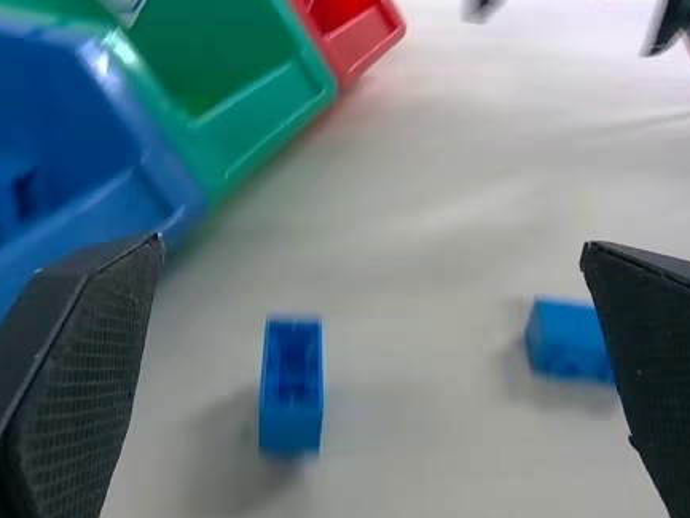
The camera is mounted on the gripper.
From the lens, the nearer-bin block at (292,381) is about 16.7 cm away.
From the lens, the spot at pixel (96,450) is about 7.4 cm away.
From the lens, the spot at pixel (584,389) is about 19.8 cm away.
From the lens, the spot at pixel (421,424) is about 18.2 cm away.
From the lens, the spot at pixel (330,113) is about 34.9 cm away.
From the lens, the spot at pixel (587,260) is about 10.4 cm away.
